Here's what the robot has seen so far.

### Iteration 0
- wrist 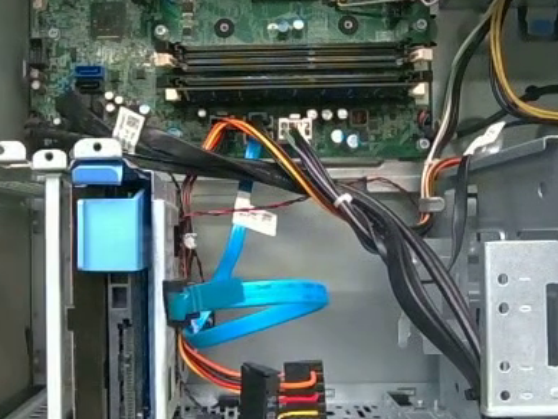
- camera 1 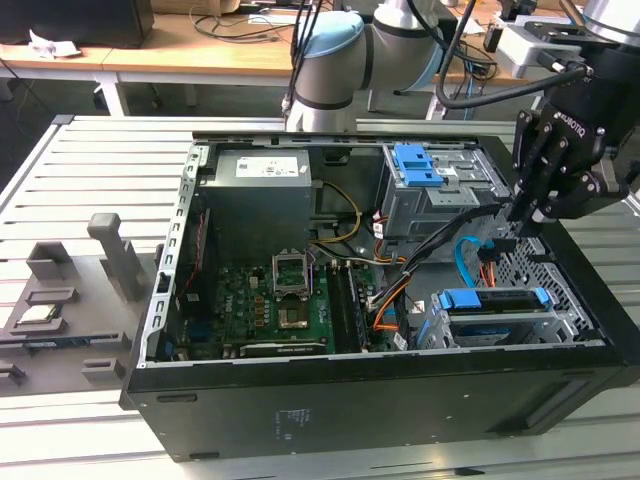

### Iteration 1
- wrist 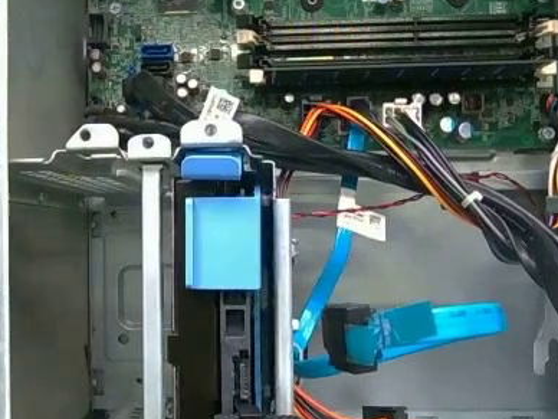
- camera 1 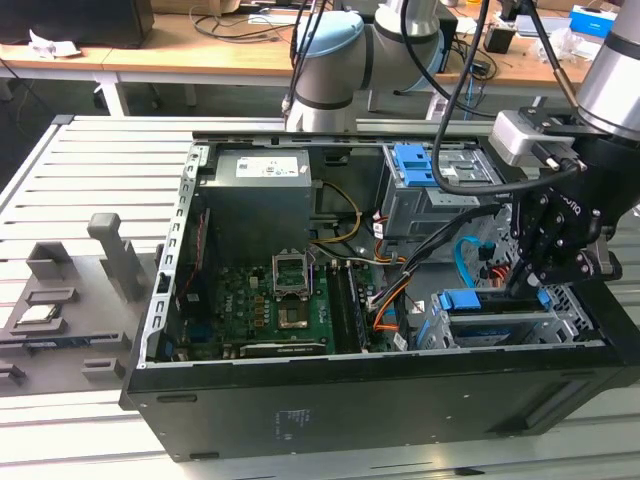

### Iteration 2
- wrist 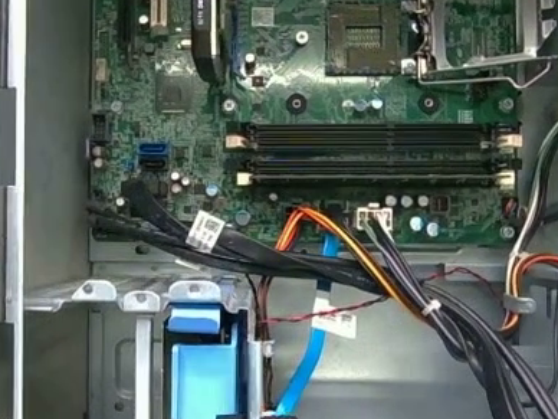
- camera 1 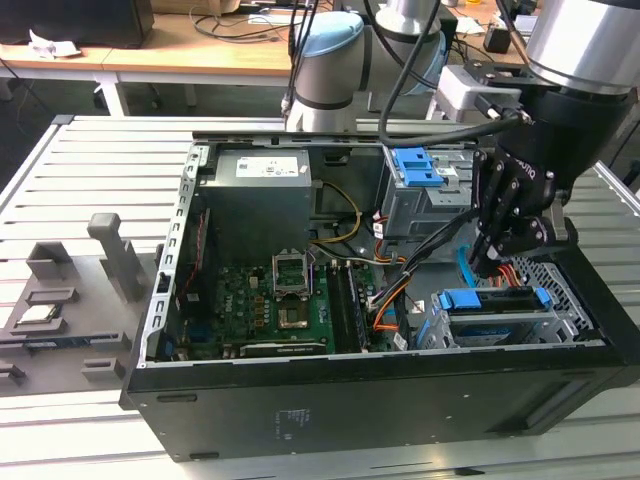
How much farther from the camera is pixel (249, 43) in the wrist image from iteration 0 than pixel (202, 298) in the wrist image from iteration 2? 16.2 centimetres.
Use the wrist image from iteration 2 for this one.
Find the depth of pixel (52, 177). 26.3 centimetres.
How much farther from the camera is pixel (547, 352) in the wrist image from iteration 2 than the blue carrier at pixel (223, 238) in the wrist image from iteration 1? 12.9 centimetres.
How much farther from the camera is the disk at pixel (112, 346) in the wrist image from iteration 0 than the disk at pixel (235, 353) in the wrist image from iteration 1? 4.0 centimetres.
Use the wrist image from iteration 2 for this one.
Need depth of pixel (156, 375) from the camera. 19.4 centimetres.
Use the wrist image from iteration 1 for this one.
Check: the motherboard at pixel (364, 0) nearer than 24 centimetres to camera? No.
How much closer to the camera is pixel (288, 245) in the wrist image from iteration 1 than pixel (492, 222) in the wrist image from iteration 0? 10.7 centimetres.
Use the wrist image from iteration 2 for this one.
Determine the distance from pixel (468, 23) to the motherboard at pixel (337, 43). 7.5 centimetres.
